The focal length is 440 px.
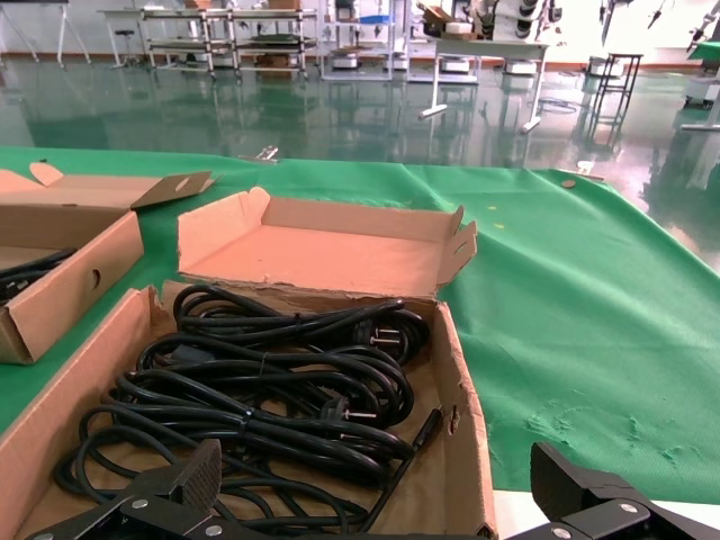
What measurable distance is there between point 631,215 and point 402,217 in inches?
12.01

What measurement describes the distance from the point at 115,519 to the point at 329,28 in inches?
225.61

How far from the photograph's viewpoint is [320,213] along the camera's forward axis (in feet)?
1.786

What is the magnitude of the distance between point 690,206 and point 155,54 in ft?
19.106

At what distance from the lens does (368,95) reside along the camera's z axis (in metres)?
4.437

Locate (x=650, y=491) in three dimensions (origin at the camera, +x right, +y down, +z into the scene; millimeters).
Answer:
(167, 127, 252)

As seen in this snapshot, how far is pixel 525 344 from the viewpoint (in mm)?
362

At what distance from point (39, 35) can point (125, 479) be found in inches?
277.61

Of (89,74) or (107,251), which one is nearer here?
(107,251)

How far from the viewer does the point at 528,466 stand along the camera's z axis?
26.6 cm

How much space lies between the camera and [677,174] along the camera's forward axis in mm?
2725

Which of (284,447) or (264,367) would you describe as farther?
(264,367)

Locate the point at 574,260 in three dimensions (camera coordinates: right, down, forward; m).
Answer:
(0.230, -0.012, 0.477)

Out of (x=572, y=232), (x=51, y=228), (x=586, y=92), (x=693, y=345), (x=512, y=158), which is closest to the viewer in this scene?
(x=693, y=345)

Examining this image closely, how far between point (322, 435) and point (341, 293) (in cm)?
12.8

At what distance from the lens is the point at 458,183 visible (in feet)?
2.173

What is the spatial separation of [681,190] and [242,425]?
3.031 m

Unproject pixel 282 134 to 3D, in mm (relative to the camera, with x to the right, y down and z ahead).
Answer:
(-621, -1076, 3448)

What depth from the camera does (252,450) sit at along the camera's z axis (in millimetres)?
268

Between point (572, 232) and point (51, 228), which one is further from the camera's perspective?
point (572, 232)

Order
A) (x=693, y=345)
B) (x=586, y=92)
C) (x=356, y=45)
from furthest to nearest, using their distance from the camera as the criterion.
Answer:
(x=356, y=45), (x=586, y=92), (x=693, y=345)

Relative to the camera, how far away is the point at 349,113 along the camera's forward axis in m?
3.919

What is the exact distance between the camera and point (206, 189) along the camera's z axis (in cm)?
63.6
